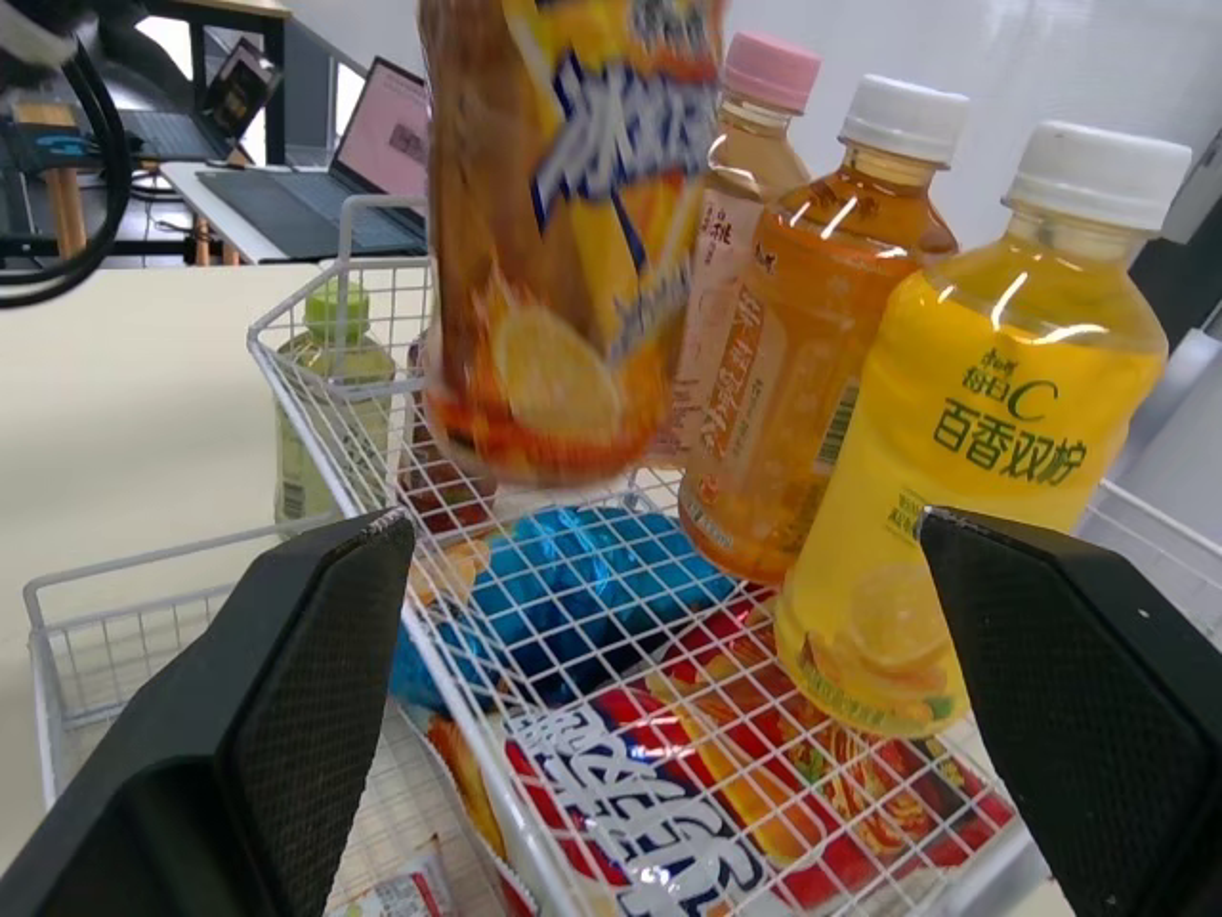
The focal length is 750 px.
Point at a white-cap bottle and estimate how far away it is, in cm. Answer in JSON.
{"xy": [1016, 358], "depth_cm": 15.5}
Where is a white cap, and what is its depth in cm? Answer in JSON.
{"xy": [1089, 172], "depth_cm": 14.6}
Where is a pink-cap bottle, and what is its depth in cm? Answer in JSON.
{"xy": [774, 71], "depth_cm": 23.2}
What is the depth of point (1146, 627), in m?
0.066
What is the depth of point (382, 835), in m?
0.300
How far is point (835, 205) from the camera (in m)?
0.206
